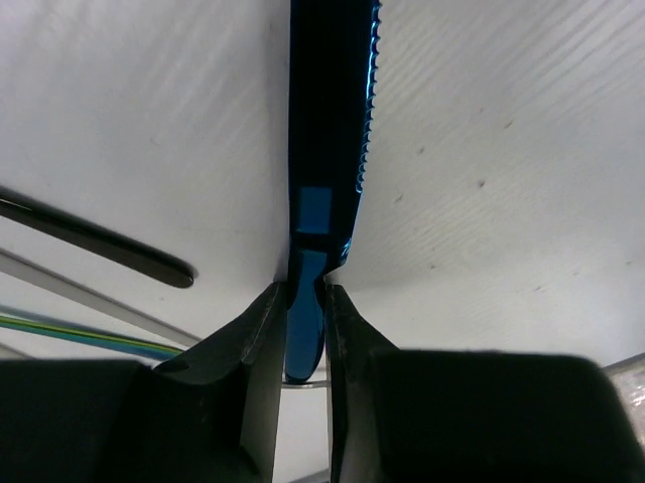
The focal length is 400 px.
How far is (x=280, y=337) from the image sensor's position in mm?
123

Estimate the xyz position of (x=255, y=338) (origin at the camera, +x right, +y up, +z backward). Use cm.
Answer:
(-1.5, -2.1, -9.1)

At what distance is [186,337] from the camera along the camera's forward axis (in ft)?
0.56

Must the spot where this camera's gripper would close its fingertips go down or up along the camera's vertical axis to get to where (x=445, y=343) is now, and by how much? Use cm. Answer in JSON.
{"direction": "down", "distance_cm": 3.1}

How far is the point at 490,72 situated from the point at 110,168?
0.10 meters

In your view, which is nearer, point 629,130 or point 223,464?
point 223,464

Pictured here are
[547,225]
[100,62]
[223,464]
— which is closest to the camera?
[223,464]

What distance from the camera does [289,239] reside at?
0.13 meters

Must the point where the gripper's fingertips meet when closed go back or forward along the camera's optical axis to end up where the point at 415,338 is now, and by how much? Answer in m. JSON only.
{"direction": "forward", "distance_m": 0.040}

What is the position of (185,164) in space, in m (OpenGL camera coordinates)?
(-0.035, 0.022, -0.104)

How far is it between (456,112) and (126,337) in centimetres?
15.2

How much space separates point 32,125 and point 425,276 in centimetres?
13.0

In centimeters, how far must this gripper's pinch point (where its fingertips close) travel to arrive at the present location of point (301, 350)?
3.5

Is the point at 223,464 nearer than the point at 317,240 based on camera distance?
Yes

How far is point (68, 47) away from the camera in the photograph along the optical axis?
0.08m

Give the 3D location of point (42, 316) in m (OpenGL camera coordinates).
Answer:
(-0.106, -0.026, -0.149)

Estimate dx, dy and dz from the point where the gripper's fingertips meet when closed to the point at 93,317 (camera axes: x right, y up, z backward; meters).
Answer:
(-0.082, -0.010, -0.003)

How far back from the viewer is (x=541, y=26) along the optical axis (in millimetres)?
86

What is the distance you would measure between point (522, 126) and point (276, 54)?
0.221ft

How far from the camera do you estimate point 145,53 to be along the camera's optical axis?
0.271 ft

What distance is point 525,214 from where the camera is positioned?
131 millimetres

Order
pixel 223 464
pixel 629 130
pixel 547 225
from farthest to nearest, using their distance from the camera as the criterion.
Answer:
1. pixel 547 225
2. pixel 629 130
3. pixel 223 464

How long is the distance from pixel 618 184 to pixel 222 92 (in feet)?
0.41

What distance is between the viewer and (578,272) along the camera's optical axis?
6.29 inches

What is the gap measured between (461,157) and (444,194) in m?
0.01

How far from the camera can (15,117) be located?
90mm
